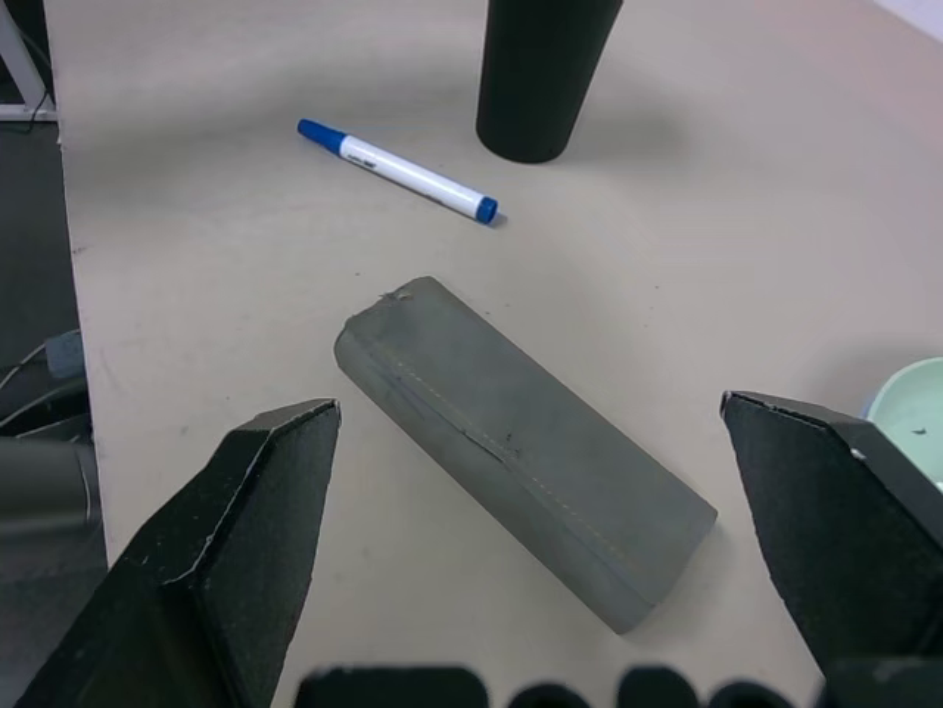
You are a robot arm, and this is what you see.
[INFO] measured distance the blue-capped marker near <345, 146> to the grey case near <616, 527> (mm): 241
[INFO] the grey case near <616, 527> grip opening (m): 0.054
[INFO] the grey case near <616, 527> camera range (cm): 19.8
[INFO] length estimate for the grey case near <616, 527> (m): 0.149
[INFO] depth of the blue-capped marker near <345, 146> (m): 0.318
